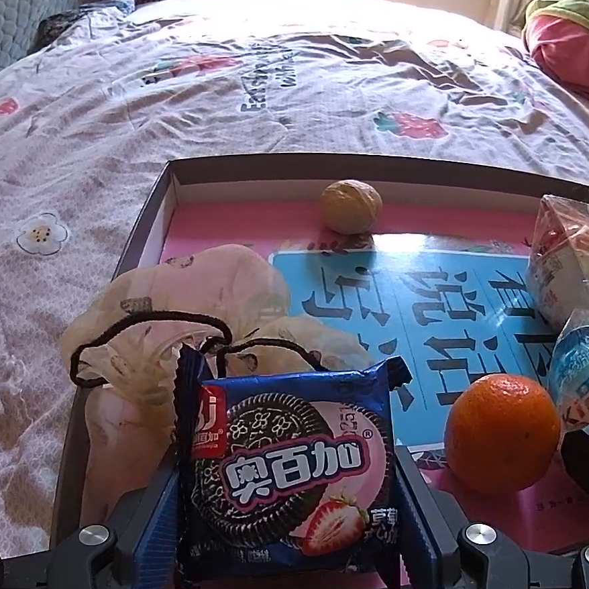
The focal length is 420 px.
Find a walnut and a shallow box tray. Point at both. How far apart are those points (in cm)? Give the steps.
Walnut: pixel (351, 206), depth: about 20.6 cm
Shallow box tray: pixel (158, 202), depth: about 20.7 cm
Difference across the image: about 10.3 cm
Depth difference = 20.7 - 20.6 = 0.1 cm
Distance = sqrt(difference across the image^2 + depth difference^2) = sqrt(10.3^2 + 0.1^2) = 10.3 cm
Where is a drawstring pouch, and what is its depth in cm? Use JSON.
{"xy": [192, 303], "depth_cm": 11.1}
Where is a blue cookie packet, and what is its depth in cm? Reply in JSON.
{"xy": [292, 477], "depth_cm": 10.0}
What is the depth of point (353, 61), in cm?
45.0
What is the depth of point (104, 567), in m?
0.068
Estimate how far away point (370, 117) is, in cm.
33.4
